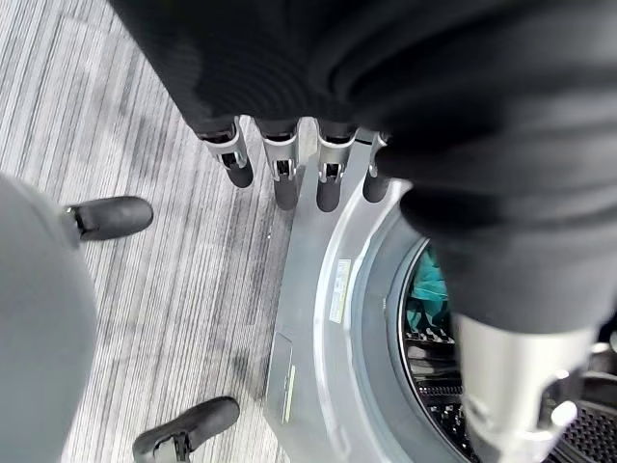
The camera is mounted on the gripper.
<question>The point at column 218, row 247 is how far from the camera?
[A] 18cm
[B] 32cm
[C] 58cm</question>
<answer>[C]</answer>
<question>Distance from camera to the point at column 297, row 253: does it exceed 110cm?
[A] No
[B] Yes</question>
<answer>[A]</answer>
<question>Estimate the camera's range to the point at column 342, row 299.
[A] 42cm
[B] 25cm</question>
<answer>[A]</answer>
<question>What's the length of the vector from the point at column 342, row 299 to the point at column 305, row 403?
[A] 18cm
[B] 61cm
[C] 33cm
[D] 9cm</question>
<answer>[A]</answer>
<question>How far is the point at column 484, row 95 from me, looking through this camera?
[A] 2cm
[B] 5cm
[C] 9cm
[D] 1cm</question>
<answer>[B]</answer>
<question>Where along the depth axis is the point at column 305, row 403, counting from the camera?
[A] 45cm
[B] 29cm</question>
<answer>[A]</answer>
<question>Could you check if the point at column 339, row 340 is closer to the camera than 17cm?
[A] Yes
[B] No</question>
<answer>[B]</answer>
